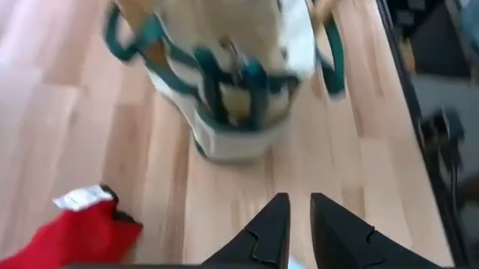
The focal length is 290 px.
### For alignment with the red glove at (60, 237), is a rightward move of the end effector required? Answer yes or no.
No

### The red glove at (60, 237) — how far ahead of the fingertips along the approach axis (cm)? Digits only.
8.7

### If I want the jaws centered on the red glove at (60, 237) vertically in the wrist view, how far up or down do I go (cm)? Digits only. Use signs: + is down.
+7.5

